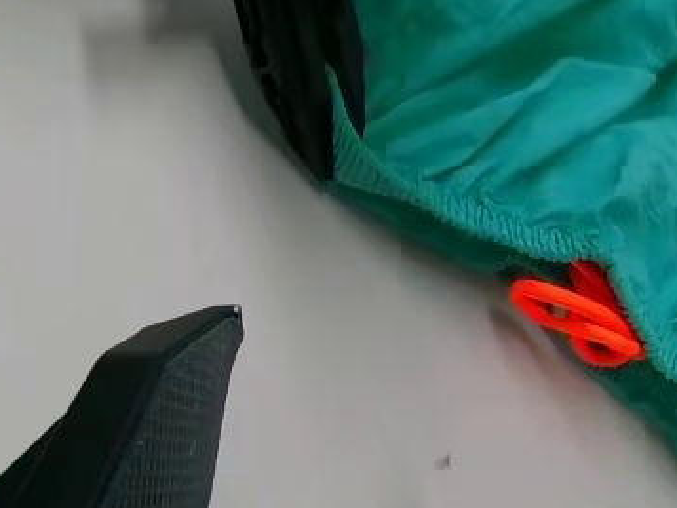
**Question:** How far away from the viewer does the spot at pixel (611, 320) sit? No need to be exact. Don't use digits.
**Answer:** twenty-three centimetres

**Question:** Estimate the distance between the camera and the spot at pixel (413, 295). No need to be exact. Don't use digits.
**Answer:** twenty-four centimetres

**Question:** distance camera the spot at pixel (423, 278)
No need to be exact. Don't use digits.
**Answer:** twenty-four centimetres

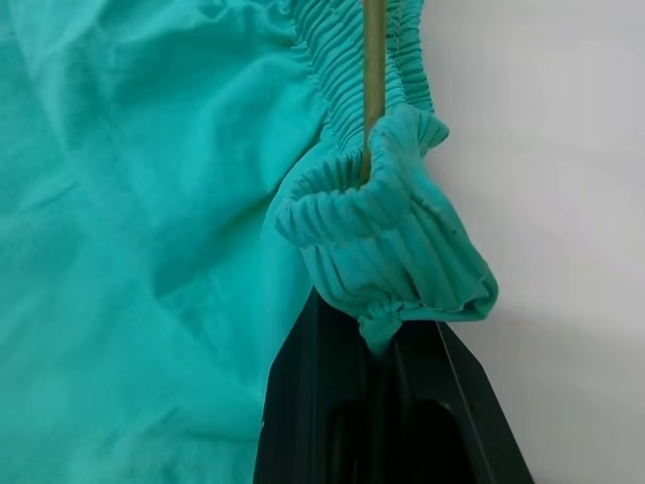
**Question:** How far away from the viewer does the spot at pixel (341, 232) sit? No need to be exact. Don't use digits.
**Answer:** six centimetres

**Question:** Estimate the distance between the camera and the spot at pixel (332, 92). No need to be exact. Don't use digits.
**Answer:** nine centimetres

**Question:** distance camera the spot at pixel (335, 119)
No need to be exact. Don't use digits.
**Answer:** nine centimetres

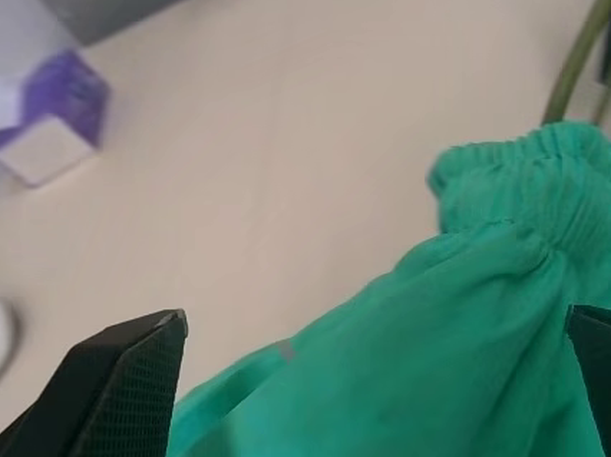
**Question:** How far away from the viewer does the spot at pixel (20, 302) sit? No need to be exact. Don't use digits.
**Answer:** forty-nine centimetres

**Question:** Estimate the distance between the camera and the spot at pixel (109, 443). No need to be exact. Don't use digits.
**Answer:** seven centimetres

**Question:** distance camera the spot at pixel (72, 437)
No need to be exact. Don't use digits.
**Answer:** six centimetres

